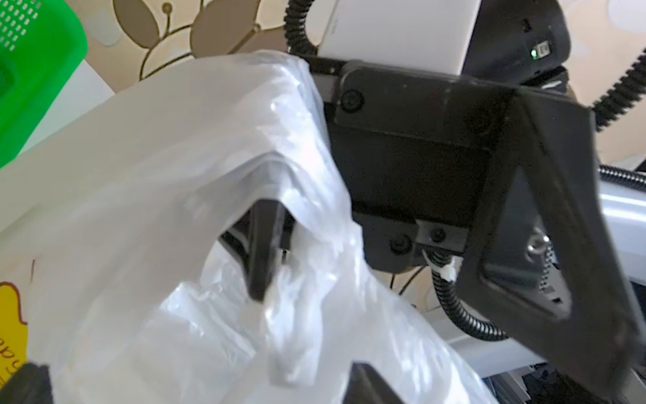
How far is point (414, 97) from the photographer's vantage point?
0.525ft

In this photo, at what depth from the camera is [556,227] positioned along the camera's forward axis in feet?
0.43

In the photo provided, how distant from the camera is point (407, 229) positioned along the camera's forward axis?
0.571ft

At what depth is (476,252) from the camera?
17.4cm

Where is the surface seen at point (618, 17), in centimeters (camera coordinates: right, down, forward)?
(34.4, -21.6, 63.3)

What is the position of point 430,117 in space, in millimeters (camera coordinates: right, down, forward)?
(33, -27, 160)

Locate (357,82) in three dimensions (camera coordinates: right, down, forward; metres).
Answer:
(0.011, -0.038, 0.157)

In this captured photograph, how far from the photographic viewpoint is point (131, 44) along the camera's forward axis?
2.076ft

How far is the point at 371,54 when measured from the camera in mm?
170

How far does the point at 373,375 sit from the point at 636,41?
69.3 centimetres

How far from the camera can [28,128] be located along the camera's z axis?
1.049 feet

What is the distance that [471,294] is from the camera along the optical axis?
0.579 ft

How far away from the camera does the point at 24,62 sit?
0.43 m
